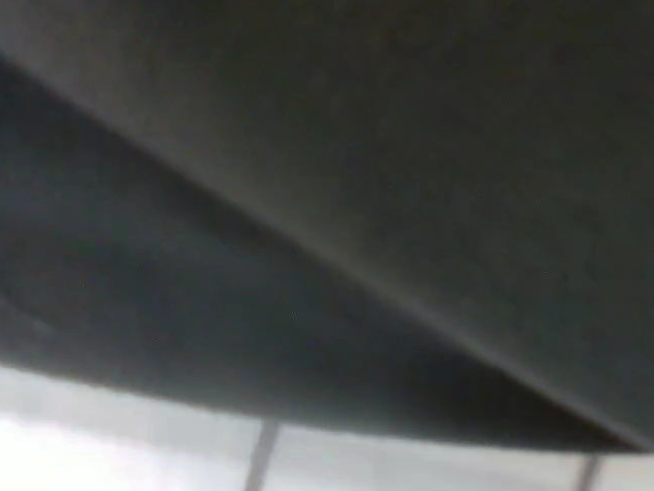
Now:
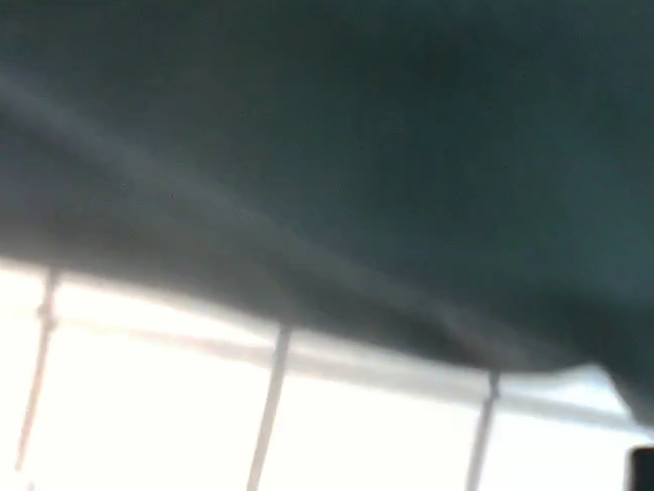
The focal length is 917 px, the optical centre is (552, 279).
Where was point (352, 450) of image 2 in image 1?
out of view
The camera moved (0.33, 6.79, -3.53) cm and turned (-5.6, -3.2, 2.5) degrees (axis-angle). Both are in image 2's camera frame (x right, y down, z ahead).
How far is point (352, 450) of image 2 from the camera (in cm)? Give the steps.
Same point in image 1: out of view, so can't triangulate
Depth by eye ≈ 20.8 cm
